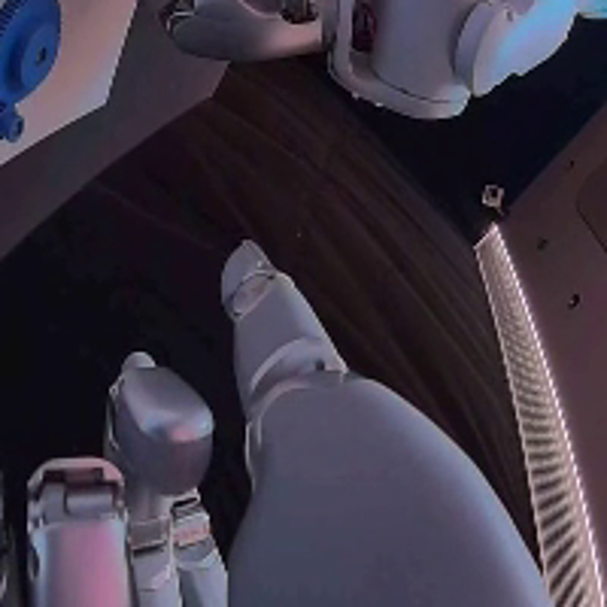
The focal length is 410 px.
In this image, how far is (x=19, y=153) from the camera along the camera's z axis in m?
0.276

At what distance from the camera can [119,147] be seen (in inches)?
19.36

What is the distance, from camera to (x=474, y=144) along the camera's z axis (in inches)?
107.89

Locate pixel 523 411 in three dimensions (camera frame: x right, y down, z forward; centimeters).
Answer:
(105.2, 35.9, 177.6)

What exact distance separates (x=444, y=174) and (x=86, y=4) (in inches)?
111.74

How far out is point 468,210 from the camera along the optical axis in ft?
9.466

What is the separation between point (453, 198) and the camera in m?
2.871

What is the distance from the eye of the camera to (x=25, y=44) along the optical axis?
193 millimetres

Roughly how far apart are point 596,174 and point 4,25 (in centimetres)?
290.8

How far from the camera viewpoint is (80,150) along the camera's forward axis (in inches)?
15.13

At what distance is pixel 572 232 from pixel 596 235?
0.610 feet

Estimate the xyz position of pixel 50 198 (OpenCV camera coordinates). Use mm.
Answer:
(-253, -98, 371)

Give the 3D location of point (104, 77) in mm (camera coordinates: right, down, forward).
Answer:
(-179, -181, 348)

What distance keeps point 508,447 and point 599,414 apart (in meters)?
0.409

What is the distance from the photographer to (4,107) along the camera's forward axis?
21.2cm

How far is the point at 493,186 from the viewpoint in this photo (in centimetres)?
282.6

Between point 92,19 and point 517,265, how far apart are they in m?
2.631
